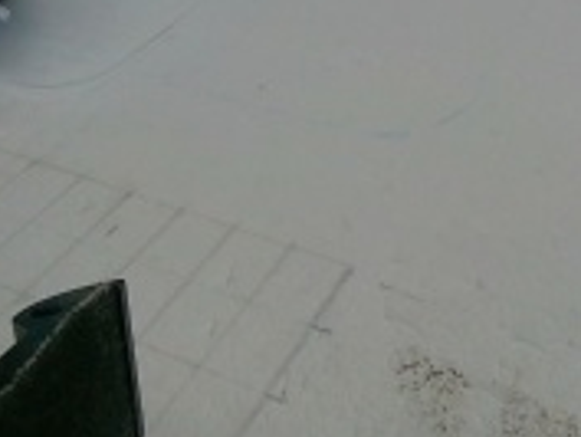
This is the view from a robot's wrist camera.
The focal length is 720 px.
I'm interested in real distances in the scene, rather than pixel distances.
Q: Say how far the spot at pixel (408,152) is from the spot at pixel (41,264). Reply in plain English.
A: In the real scene, the spot at pixel (408,152) and the spot at pixel (41,264) are separated by 12.0 cm, point to point.
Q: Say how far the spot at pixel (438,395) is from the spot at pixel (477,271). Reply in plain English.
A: In the real scene, the spot at pixel (438,395) and the spot at pixel (477,271) are separated by 4.5 cm, point to point.
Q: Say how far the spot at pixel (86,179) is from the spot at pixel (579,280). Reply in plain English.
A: In the real scene, the spot at pixel (86,179) and the spot at pixel (579,280) are separated by 15.7 cm, point to point.
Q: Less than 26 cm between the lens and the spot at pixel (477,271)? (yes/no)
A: yes
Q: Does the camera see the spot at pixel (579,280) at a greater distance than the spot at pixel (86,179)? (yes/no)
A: no
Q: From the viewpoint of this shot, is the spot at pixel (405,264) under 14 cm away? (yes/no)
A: no
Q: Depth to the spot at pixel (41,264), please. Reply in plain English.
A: The estimated depth of the spot at pixel (41,264) from the camera is 21.4 cm.
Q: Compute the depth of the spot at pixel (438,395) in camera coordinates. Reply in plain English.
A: From the viewpoint of this photo, the spot at pixel (438,395) is 16.7 cm away.
